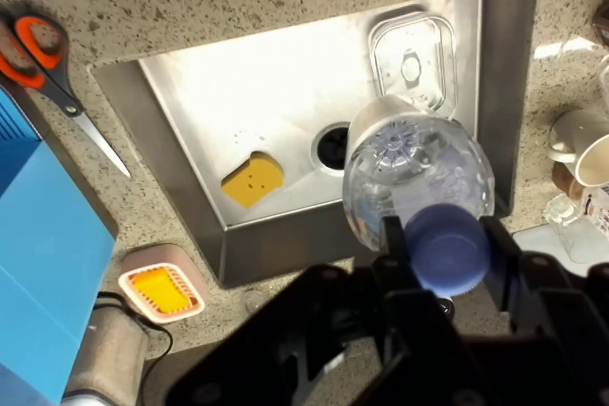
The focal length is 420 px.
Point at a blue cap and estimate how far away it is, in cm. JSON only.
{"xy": [447, 240], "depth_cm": 14.8}
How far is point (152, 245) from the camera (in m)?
0.60
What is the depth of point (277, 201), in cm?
78.1
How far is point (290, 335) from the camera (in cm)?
9.5
